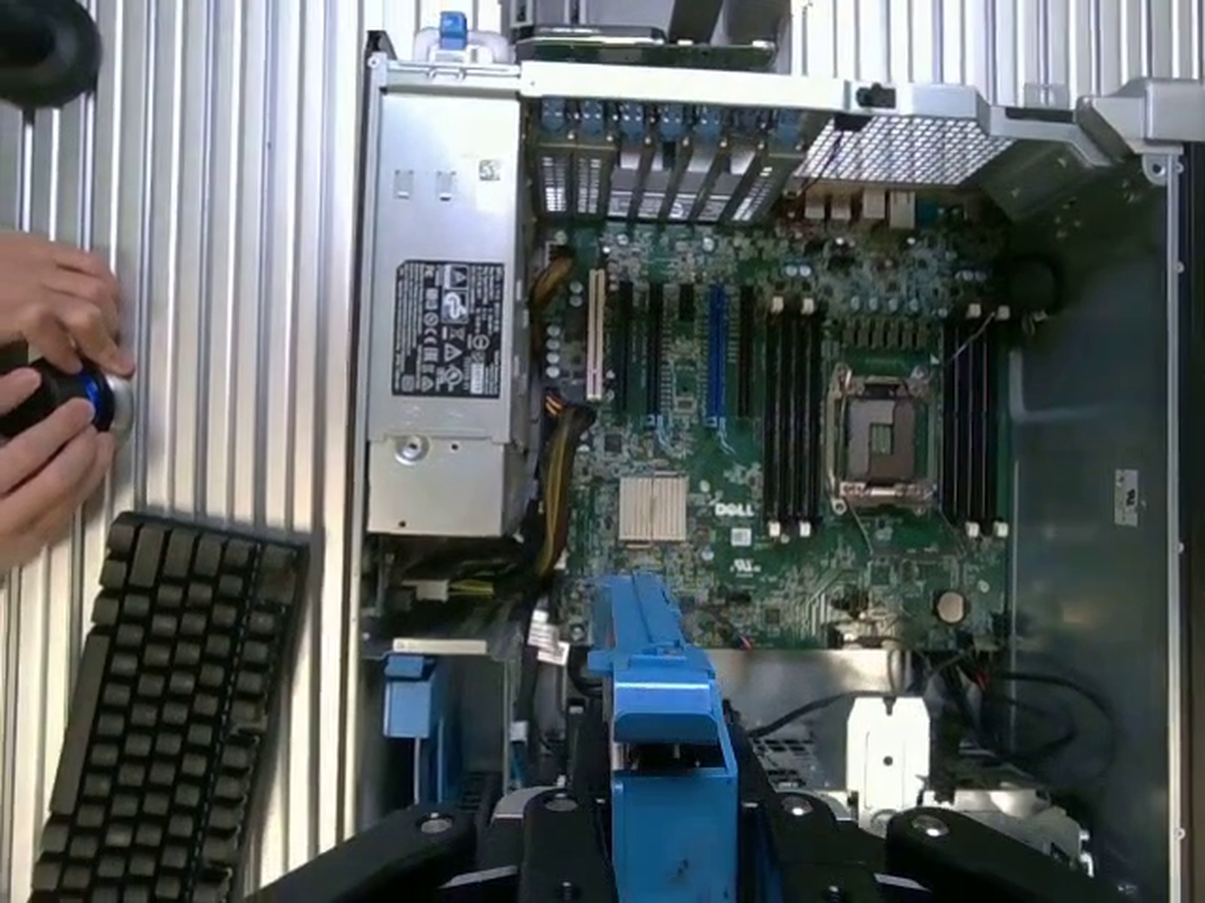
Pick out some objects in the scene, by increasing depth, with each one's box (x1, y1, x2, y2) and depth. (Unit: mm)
black keyboard: [32, 514, 307, 903]; 465 mm
black object: [0, 359, 132, 438]; 485 mm
black RAM slot: [678, 284, 697, 324]; 494 mm
black RAM slot: [612, 280, 635, 414]; 496 mm
black RAM slot: [646, 284, 665, 418]; 497 mm
black RAM slot: [736, 286, 757, 418]; 499 mm
green motherboard: [544, 207, 1009, 649]; 501 mm
black RAM slot: [778, 301, 802, 531]; 502 mm
black RAM slot: [802, 314, 825, 523]; 502 mm
black RAM slot: [763, 310, 783, 521]; 503 mm
CPU socket: [827, 363, 938, 514]; 506 mm
black RAM slot: [941, 322, 966, 525]; 509 mm
black RAM slot: [983, 322, 1007, 521]; 510 mm
black RAM slot: [964, 333, 990, 527]; 510 mm

